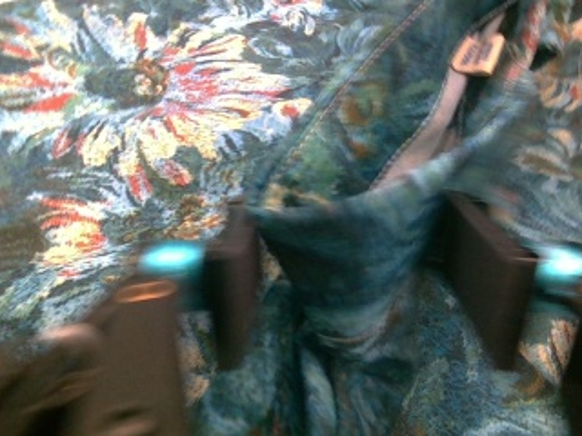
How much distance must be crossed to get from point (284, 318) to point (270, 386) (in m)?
0.02

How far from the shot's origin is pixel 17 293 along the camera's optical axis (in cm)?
12.3

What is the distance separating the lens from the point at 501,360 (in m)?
0.08

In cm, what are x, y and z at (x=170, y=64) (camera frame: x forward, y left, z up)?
(19.8, 5.9, 7.6)

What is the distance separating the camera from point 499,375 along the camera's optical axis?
102 millimetres

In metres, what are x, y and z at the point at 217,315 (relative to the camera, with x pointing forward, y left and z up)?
(0.080, 0.015, -0.019)

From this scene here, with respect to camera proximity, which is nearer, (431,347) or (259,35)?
(431,347)

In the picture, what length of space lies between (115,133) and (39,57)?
60 millimetres

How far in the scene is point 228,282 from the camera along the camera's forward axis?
7.7 cm

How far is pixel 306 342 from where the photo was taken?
10.0 centimetres

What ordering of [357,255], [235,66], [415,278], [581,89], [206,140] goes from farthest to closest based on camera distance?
[581,89] > [235,66] > [206,140] > [415,278] > [357,255]

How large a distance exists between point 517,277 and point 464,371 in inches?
1.71

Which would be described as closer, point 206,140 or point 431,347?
point 431,347

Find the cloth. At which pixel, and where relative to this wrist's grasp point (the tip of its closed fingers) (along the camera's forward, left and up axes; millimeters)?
(115, 117), offset (61, 92, 45)

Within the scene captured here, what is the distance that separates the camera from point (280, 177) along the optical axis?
0.14 meters

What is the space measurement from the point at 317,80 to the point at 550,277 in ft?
0.54

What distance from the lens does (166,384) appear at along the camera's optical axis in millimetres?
53

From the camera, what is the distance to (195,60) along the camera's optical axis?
204 millimetres
